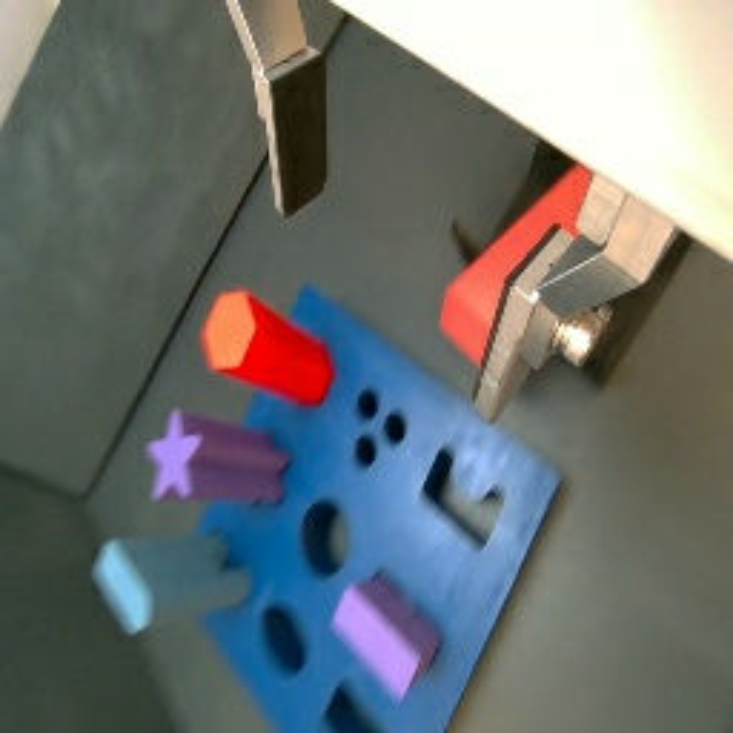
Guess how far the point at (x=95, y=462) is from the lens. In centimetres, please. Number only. 51.9
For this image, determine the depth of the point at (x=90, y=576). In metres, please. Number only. 0.471
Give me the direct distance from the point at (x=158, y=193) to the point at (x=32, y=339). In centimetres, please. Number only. 17.8
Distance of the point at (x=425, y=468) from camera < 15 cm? no
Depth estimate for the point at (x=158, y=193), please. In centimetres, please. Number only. 46.9
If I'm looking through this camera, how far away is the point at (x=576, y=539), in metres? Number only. 0.314
